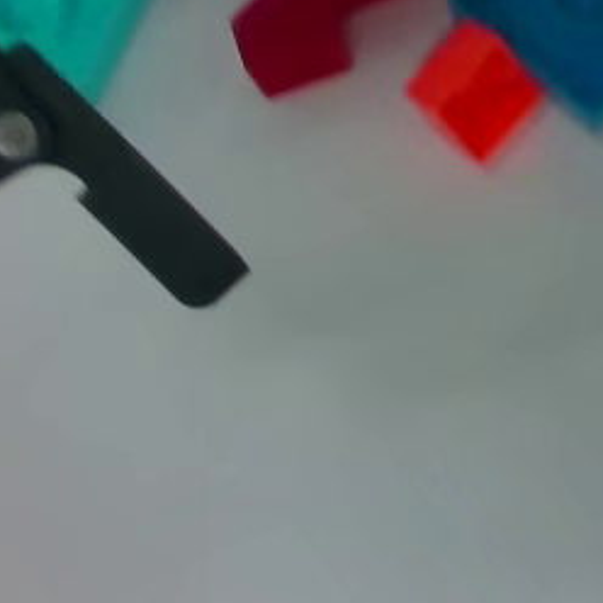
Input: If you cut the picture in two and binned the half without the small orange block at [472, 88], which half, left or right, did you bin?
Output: left
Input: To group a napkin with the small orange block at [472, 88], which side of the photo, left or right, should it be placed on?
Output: right
